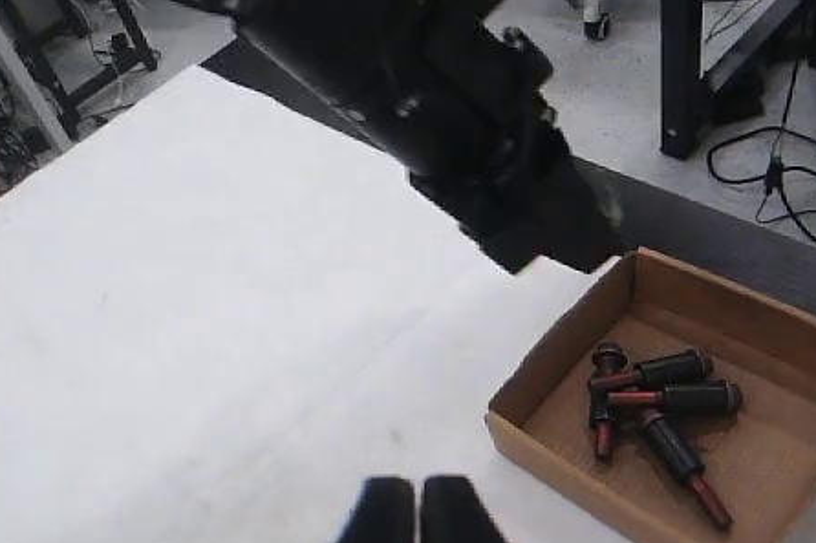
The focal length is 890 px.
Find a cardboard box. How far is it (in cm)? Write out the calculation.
Position in the image: (815, 379)
Opposite edges: (605, 521), (758, 295)
Size in pixels = sqrt((758 - 605)^2 + (521 - 295)^2) = 273 px
True size: about 16.0 cm
Distance = focal length * true size / size in pixels = 890 * 16.0 / 273 = 52.2 cm
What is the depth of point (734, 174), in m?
1.621
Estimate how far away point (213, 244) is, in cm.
70.4
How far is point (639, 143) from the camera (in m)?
1.714
